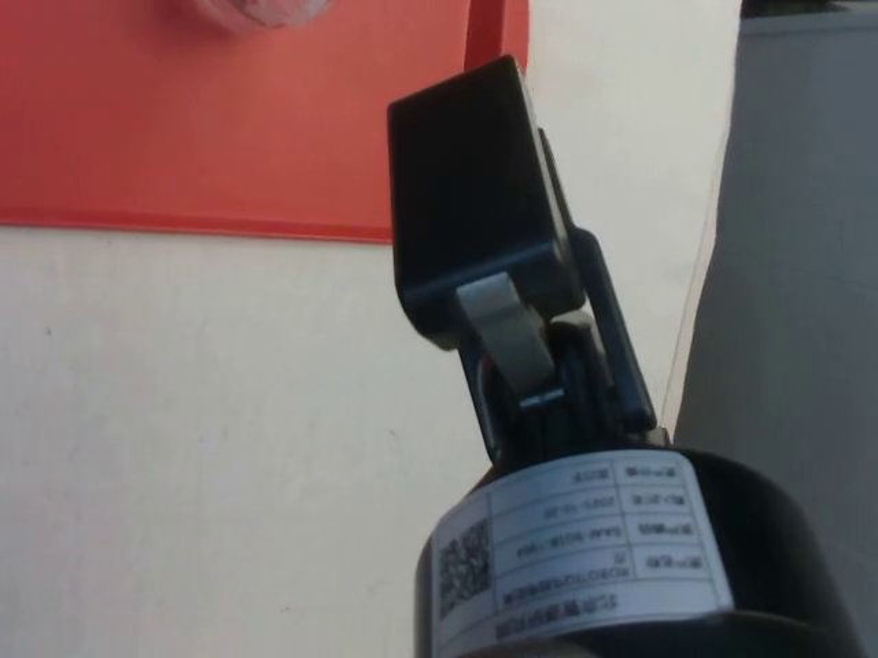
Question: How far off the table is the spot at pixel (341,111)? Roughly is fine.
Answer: 0 in

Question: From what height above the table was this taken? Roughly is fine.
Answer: 22 in

